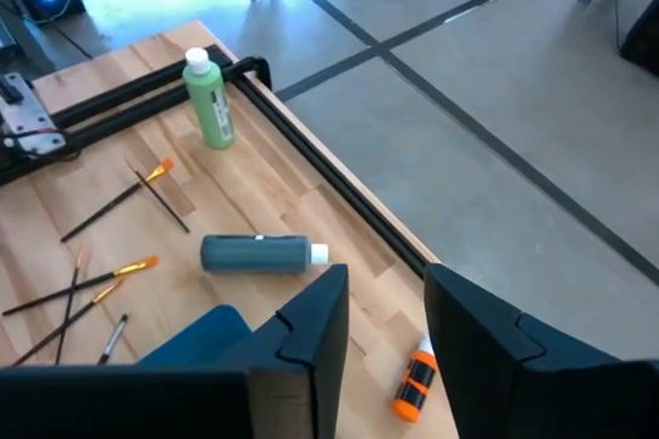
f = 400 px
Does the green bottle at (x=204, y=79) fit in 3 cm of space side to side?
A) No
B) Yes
A)
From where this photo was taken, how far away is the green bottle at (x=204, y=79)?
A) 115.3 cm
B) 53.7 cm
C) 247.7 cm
B)
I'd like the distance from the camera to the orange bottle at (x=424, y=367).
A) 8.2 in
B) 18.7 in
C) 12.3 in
B)
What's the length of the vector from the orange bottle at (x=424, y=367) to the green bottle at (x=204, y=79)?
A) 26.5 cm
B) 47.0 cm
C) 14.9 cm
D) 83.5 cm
B)
